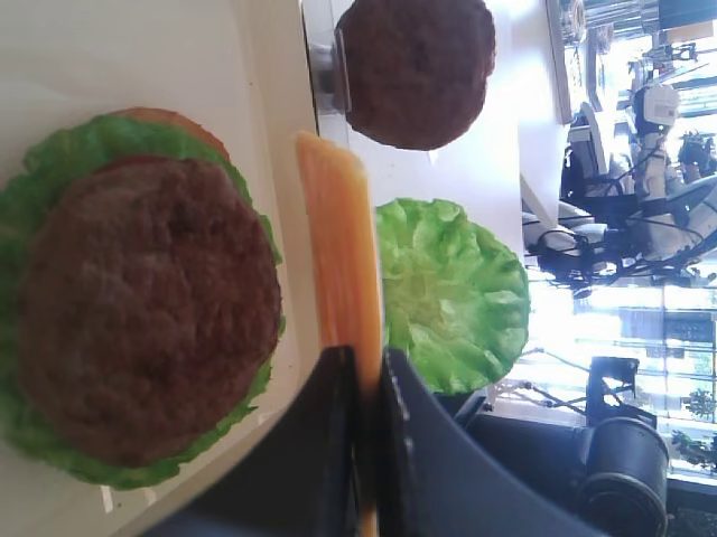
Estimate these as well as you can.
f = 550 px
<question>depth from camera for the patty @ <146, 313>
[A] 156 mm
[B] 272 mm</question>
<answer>[A]</answer>
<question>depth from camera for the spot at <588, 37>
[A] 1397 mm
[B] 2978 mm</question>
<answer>[A]</answer>
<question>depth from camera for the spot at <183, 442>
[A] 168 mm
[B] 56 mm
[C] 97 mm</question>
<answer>[A]</answer>
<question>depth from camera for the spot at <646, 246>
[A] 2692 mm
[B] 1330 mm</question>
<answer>[B]</answer>
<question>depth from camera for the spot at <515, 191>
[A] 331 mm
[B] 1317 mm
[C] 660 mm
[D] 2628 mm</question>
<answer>[C]</answer>
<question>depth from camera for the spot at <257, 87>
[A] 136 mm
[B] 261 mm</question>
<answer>[B]</answer>
